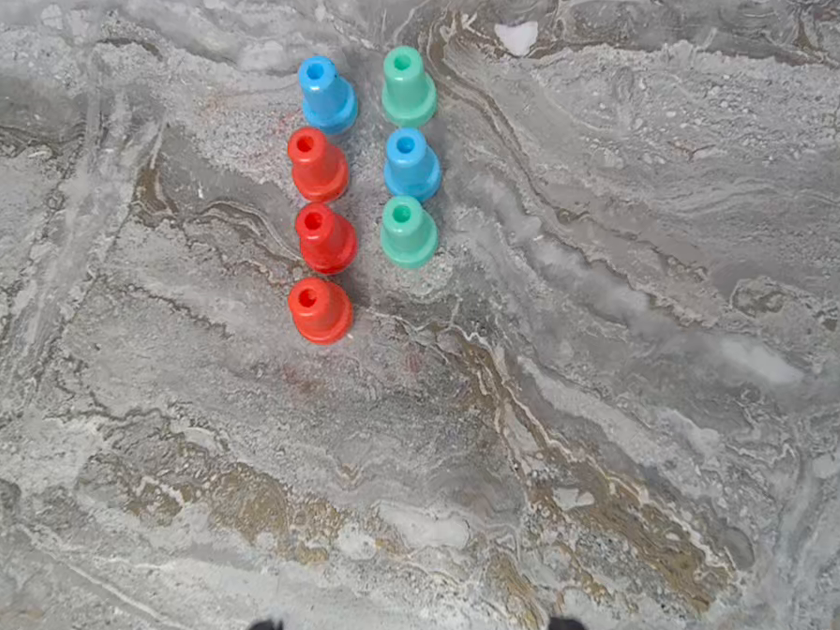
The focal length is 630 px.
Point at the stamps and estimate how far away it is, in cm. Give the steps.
Location: (326, 239)
Edges: (320, 204), (335, 274)
Apparent size = √((335 − 320)² + (274 − 204)²) = 72 px
True size ≈ 3.3 cm
Depth = focal length × true size ÷ apparent size = 630 × 3.3 ÷ 72 = 28.9 cm
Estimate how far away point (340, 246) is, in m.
0.278
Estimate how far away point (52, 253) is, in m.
0.310
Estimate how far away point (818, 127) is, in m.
0.288
